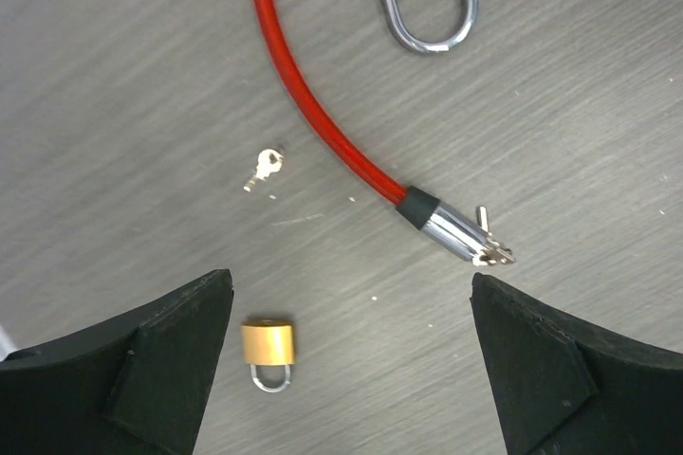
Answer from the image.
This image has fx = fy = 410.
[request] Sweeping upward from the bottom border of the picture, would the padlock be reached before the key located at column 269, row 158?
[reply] yes
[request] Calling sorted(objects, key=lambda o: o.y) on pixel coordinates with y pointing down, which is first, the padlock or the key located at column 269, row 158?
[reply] the key
